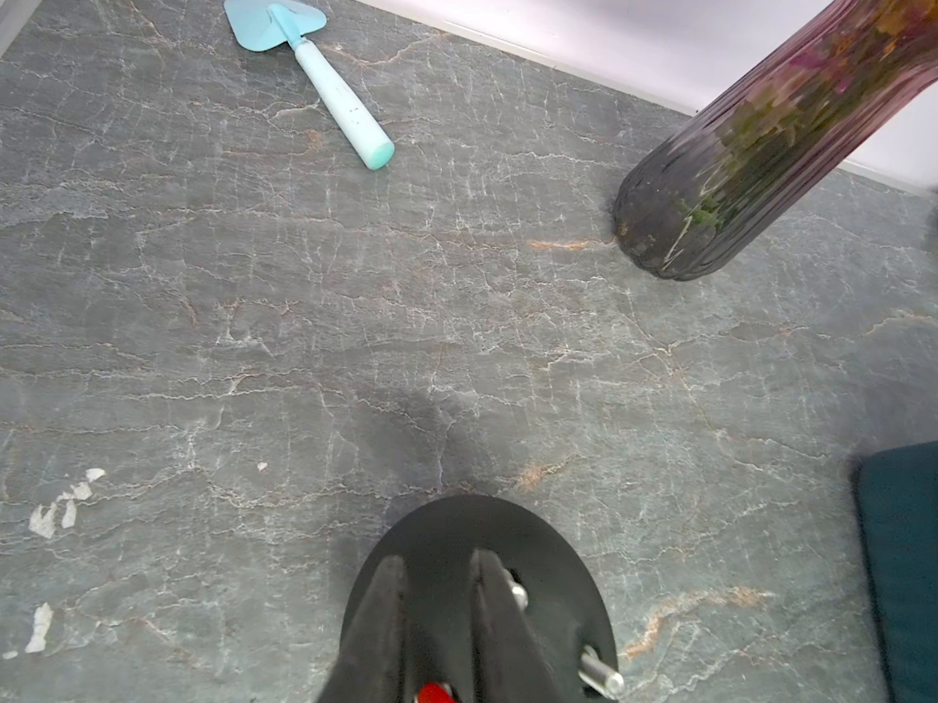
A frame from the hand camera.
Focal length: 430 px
Q1. Euclidean distance, fingertips → the bare screw at (600, 676)? Use a full sentence.
A1. The bare screw at (600, 676) lies roughly 0.092 m from the fingertips.

